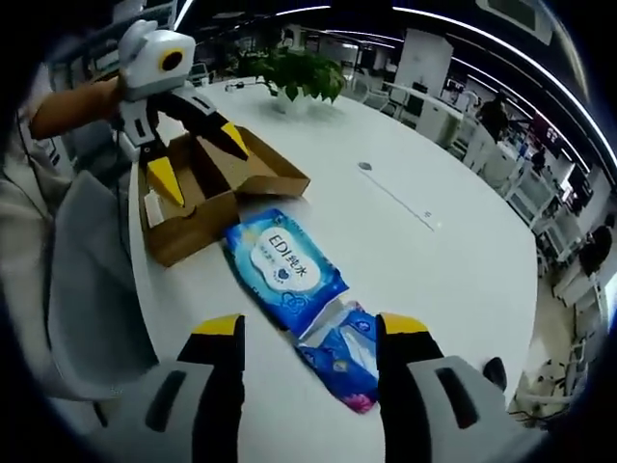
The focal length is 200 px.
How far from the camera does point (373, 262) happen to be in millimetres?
334

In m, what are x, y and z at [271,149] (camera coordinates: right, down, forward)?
(-0.090, -0.183, 0.448)

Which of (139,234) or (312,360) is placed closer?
(312,360)

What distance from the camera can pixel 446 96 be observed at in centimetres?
343.5

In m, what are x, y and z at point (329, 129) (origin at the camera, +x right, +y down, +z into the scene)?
(0.070, -0.352, 0.669)

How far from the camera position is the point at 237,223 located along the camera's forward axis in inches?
13.02

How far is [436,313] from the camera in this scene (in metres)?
0.277

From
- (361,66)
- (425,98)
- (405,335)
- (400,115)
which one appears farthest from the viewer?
(361,66)

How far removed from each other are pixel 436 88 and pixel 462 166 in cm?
497.0

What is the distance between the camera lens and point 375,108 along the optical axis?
2.288 m

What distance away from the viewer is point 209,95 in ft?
3.223

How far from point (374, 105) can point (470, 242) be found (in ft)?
8.681

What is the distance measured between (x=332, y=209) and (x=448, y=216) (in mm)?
322

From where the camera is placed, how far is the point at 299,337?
0.721 ft

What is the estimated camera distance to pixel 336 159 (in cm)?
53.4

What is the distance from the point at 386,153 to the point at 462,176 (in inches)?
14.03

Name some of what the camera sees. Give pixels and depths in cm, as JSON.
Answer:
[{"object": "soft blue wipes pack", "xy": [285, 259], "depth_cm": 27.8}, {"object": "brown cardboard shoe box", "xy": [217, 188], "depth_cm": 34.9}, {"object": "potted plant", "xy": [300, 72], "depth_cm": 56.7}]

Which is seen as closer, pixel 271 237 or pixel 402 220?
pixel 271 237
